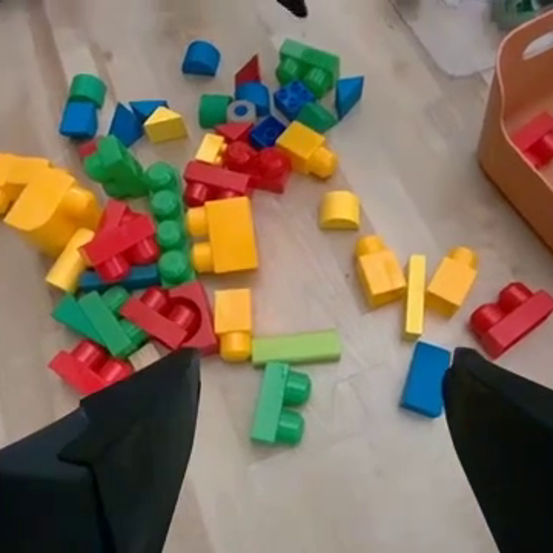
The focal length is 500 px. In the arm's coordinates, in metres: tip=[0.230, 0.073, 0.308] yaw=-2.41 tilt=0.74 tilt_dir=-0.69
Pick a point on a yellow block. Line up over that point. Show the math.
Yellow block: pixel (452, 281)
Going straight down, the gripper lands at: (345, 443)
Offset right in the picture ~ 0.097 m
Offset up in the picture ~ 0.129 m
Picture right, in the arm's axes = (cos(yaw), sin(yaw)) = (cos(-2.41), sin(-2.41)) = (-0.744, -0.668)
Picture up, in the arm's axes = (-sin(yaw), cos(yaw)) = (0.668, -0.744)
Move = offset right * picture right + offset up * picture up = 0.097 * (-0.744, -0.668) + 0.129 * (0.668, -0.744) = (0.014, -0.161) m
Goal = tip + move = (0.230, 0.073) + (0.014, -0.161) = (0.244, -0.088) m
Distance to move = sqrt(0.014**2 + (-0.161)**2) = 0.162 m
Lined up to begin with (within 0.02 m)? 0.162 >= 0.02, so no
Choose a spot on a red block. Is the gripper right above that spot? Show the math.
Red block: pixel (507, 320)
Going straight down, the gripper lands at: (345, 443)
Offset right in the picture ~ 0.137 m
Offset up in the picture ~ 0.094 m
Picture right, in the arm's axes = (cos(yaw), sin(yaw)) = (cos(-2.41), sin(-2.41)) = (-0.744, -0.668)
Picture up, in the arm's axes = (-sin(yaw), cos(yaw)) = (0.668, -0.744)
Move = offset right * picture right + offset up * picture up = 0.137 * (-0.744, -0.668) + 0.094 * (0.668, -0.744) = (-0.039, -0.161) m
Goal = tip + move = (0.230, 0.073) + (-0.039, -0.161) = (0.191, -0.088) m
Distance to move = sqrt((-0.039)**2 + (-0.161)**2) = 0.166 m
Lined up (within 0.02 m)? 0.166 >= 0.02, so no
